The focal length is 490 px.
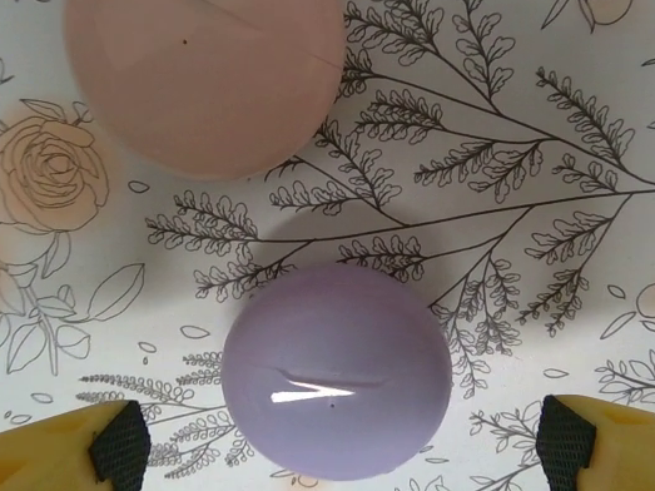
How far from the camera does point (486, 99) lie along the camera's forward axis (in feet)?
0.32

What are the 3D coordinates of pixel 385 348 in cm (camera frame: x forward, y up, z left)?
(10.0, -2.1, -1.2)

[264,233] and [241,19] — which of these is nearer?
[241,19]

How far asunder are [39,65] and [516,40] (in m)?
0.10

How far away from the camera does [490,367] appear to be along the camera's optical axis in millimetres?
116

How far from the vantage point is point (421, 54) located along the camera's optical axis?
0.10 m

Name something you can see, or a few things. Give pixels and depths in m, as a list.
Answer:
- charging case [337, 372]: 0.100 m
- floral table [635, 122]: 0.096 m

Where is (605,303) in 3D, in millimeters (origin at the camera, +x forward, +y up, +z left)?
(109, -13, -63)

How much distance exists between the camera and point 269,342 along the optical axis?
0.10 meters

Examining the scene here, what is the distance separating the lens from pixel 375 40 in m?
0.10

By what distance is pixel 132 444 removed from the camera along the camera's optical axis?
3.49 inches

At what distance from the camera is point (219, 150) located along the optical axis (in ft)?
0.28

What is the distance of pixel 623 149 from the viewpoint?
0.10 meters

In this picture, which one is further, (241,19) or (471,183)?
(471,183)

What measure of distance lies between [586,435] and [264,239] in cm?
7.2

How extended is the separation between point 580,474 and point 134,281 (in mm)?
99

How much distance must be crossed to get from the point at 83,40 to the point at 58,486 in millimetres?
69
